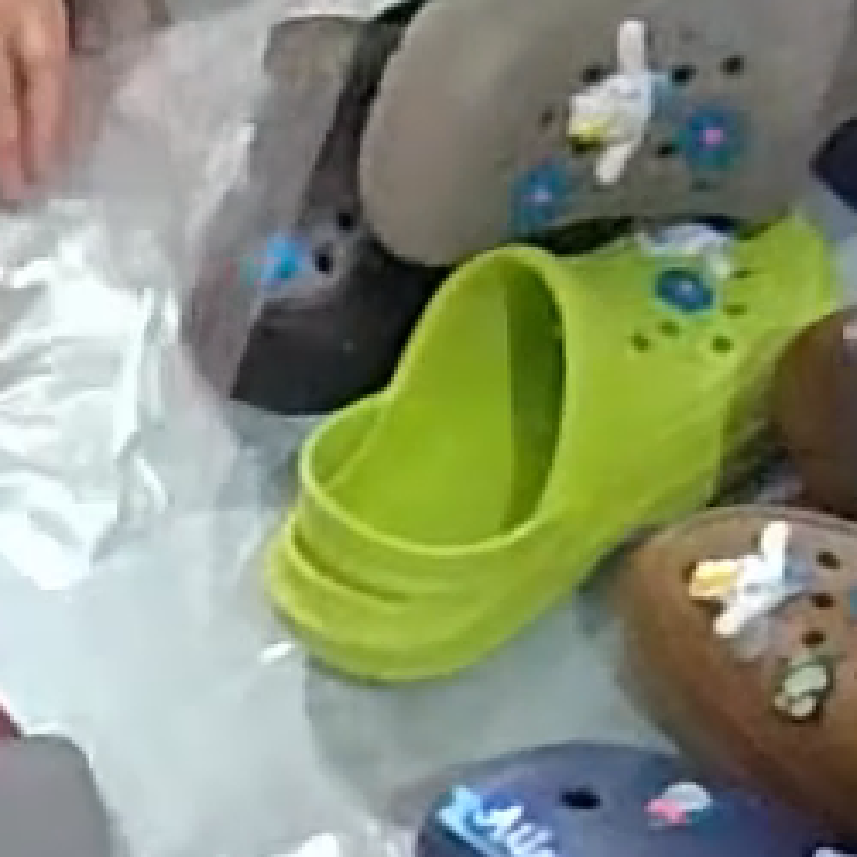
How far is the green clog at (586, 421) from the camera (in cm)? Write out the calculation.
Endpoints: (272, 610), (816, 225)
Actual size ≈ 26.1 cm
Size in pixels = √((816 − 272)² + (610 − 225)²) = 666 px
Focal length ≈ 2090 px
Depth = focal length × actual size ÷ size in pixels = 2090 × 26.1 ÷ 666 = 81.9 cm
